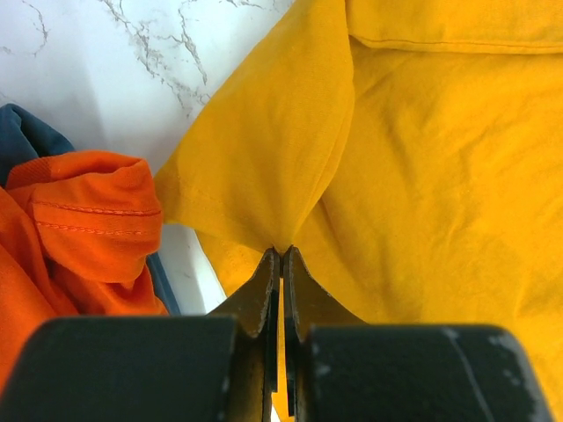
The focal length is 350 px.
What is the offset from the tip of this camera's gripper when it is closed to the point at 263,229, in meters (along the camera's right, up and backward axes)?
(-0.008, 0.011, -0.002)

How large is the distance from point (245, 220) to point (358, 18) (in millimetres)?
108

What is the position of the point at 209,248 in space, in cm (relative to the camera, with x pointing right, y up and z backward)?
(-4.3, -2.0, -19.6)

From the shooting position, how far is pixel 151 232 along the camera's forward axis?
0.140 m

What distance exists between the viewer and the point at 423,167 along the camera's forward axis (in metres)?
0.179

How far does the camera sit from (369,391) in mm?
30

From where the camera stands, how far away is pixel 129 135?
0.615ft

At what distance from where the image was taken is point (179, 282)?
203 mm

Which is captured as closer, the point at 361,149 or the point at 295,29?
the point at 295,29

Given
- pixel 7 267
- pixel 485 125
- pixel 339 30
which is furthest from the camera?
pixel 485 125

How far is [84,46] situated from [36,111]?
0.148ft

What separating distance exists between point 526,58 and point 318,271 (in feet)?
0.489

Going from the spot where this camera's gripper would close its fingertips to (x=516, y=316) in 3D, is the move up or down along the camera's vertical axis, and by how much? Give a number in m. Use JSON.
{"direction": "down", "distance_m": 0.040}

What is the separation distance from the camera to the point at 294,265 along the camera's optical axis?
120mm

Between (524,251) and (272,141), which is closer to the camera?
(272,141)

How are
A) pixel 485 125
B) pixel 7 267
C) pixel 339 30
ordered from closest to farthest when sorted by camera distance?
pixel 7 267 < pixel 339 30 < pixel 485 125

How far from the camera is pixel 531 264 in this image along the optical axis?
18.8 cm

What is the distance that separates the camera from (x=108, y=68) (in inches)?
7.11

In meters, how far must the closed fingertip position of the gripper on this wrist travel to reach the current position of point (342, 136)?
0.058

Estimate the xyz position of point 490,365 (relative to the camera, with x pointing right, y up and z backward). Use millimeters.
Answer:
(19, -14, -31)

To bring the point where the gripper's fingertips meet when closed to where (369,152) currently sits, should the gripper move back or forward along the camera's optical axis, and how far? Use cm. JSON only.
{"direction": "forward", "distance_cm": 2.9}

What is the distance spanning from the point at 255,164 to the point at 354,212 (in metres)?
0.060

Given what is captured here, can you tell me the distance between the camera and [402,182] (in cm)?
17.9

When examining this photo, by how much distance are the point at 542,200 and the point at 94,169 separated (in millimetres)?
221

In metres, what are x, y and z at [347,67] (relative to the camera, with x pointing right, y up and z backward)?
(0.026, 0.062, -0.146)

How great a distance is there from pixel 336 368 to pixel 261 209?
12.1 centimetres

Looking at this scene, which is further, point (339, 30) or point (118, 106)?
point (118, 106)
